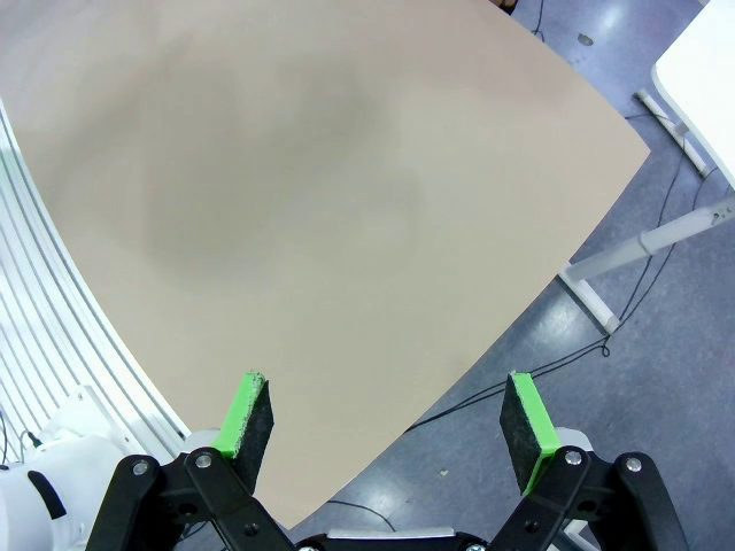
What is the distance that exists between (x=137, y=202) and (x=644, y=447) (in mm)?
1640

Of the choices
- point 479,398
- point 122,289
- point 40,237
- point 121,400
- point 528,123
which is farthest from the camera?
point 479,398

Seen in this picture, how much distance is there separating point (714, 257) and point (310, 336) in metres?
1.810

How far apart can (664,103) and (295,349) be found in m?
1.984

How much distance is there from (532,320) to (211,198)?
113.2 cm

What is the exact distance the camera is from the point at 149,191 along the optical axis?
1.287 feet

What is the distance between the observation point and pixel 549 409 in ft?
4.025

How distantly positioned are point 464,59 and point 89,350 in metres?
0.630

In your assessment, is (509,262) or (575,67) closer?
(509,262)

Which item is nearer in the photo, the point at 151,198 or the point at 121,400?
the point at 151,198

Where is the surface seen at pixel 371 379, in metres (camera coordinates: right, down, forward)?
(0.002, 0.086, 0.368)

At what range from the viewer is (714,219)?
617mm

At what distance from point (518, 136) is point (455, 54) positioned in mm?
126

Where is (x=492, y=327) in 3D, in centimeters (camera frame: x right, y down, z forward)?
(11.5, 4.2, 38.0)

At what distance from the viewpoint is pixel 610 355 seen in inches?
49.67

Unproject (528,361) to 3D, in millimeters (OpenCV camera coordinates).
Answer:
(506, 248, 1252)

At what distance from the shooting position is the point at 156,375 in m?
0.360

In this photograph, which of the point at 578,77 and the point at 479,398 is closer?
the point at 578,77

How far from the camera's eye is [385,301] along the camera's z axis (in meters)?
0.381

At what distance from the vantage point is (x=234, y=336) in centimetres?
37.0

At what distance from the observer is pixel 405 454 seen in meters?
1.196

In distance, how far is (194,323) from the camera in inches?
14.60

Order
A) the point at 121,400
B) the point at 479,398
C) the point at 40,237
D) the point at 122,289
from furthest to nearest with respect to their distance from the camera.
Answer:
the point at 479,398, the point at 40,237, the point at 121,400, the point at 122,289
